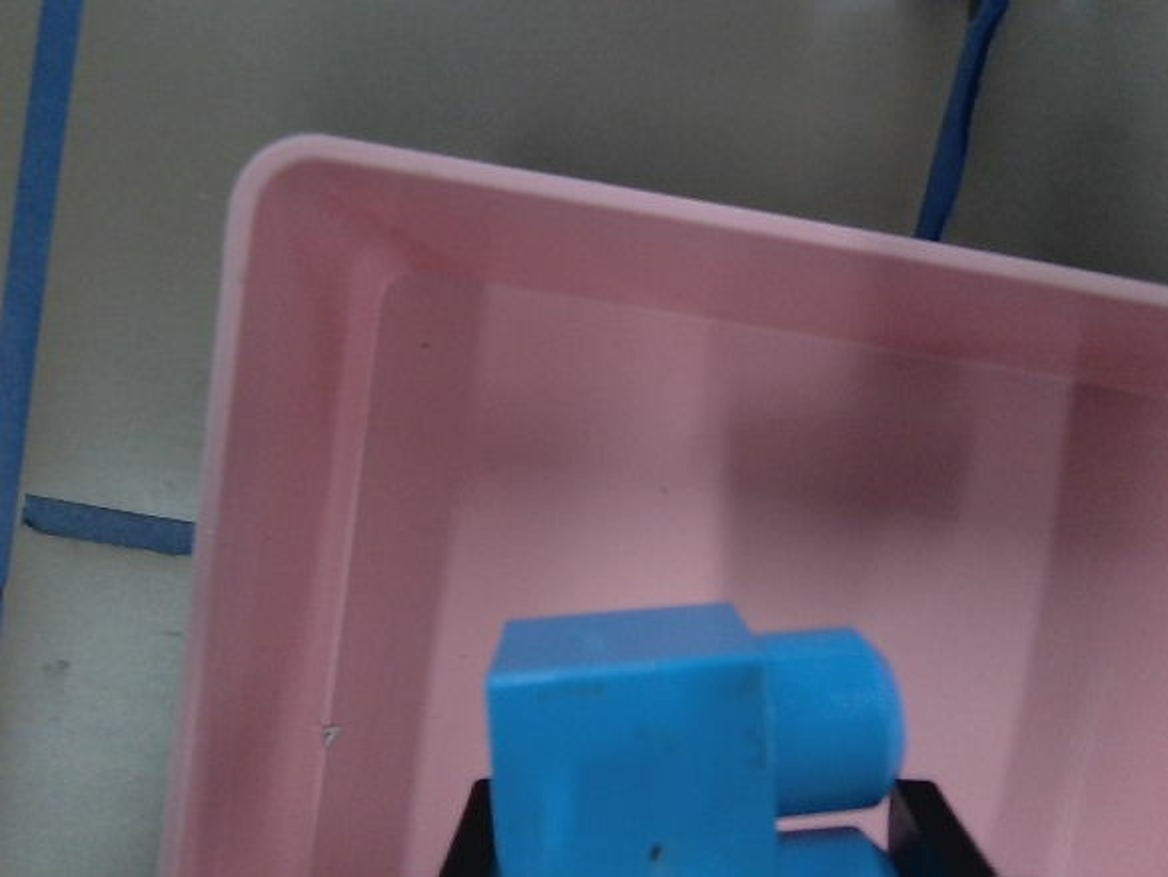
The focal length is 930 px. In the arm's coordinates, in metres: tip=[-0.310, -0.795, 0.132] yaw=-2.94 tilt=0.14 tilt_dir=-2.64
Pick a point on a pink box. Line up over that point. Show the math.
Pink box: pixel (512, 394)
Going straight down, the gripper lands at: (715, 815)
Error right in the picture ≈ -0.033 m
Error up in the picture ≈ 0.076 m
Picture right, in the arm's axes = (cos(yaw), sin(yaw)) = (cos(-2.94), sin(-2.94)) = (-0.980, -0.200)
Picture up, in the arm's axes = (-sin(yaw), cos(yaw)) = (0.200, -0.980)
Move = error right × picture right + error up × picture up = -0.033 × (-0.980, -0.200) + 0.076 × (0.200, -0.980) = (0.048, -0.068) m
Goal = tip + move = (-0.310, -0.795) + (0.048, -0.068) = (-0.262, -0.863) m
Distance to move = √(0.048² + (-0.068)²) = 0.083 m
Lined up to begin with (within 0.02 m)? 0.083 ≥ 0.02, so no
